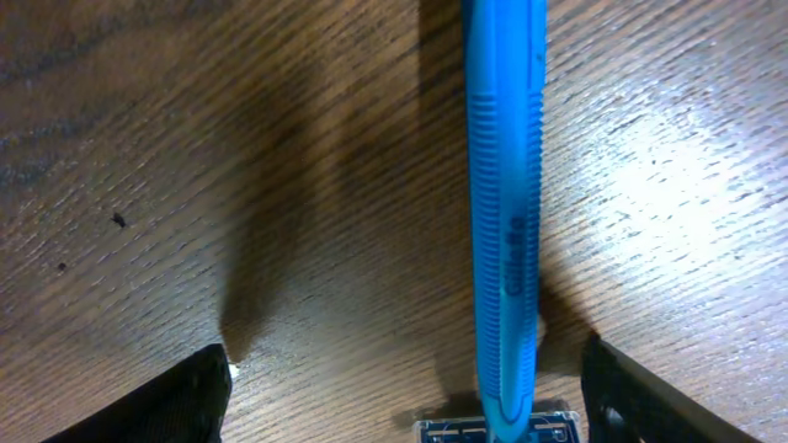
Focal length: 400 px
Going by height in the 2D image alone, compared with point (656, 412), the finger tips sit higher.
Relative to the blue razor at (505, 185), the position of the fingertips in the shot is lower.
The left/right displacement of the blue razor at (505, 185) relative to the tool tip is 1.8 cm to the right.
